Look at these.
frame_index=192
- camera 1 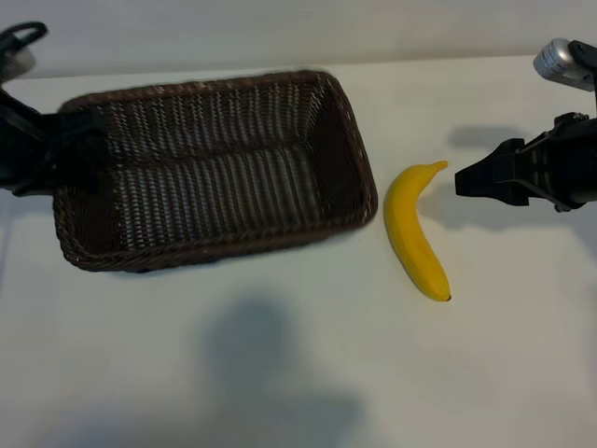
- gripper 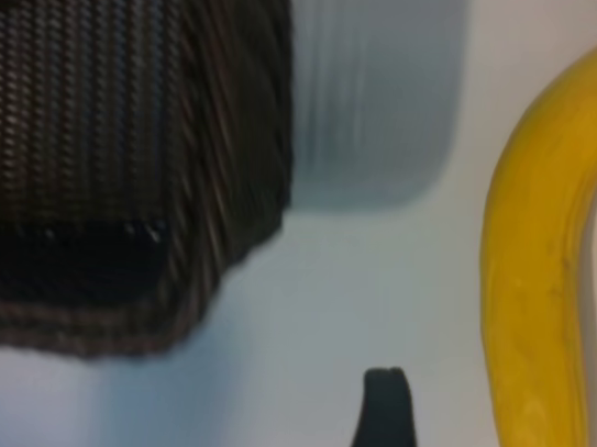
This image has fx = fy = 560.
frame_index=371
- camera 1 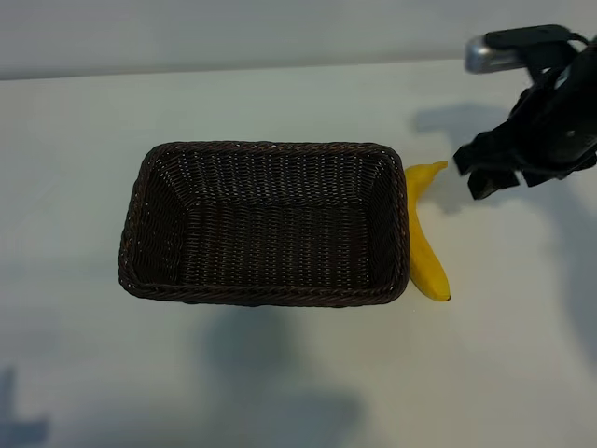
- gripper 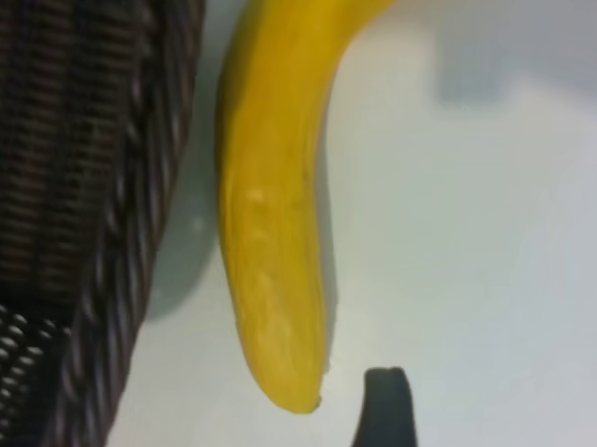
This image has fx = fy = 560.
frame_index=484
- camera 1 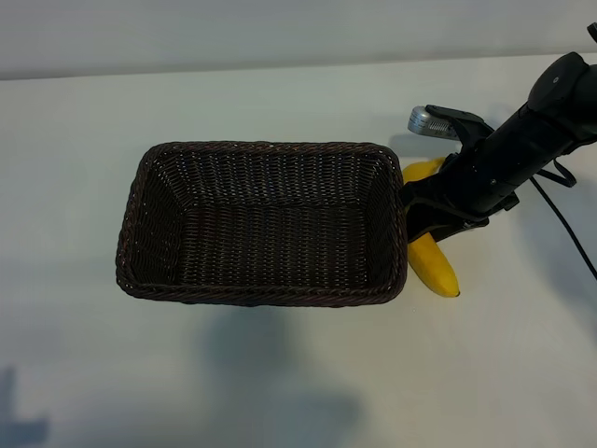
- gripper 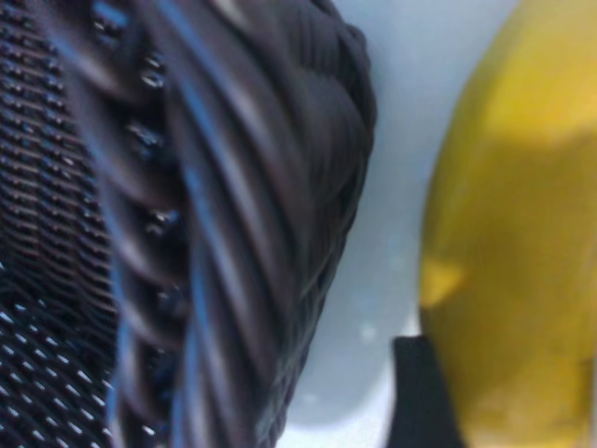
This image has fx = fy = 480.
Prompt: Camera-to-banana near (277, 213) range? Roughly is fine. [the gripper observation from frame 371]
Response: Roughly 226 millimetres

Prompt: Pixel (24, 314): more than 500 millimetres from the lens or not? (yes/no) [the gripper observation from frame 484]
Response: No

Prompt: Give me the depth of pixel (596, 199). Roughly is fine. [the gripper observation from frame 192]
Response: Roughly 241 millimetres

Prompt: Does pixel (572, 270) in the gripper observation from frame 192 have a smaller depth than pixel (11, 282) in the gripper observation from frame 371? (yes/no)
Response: Yes

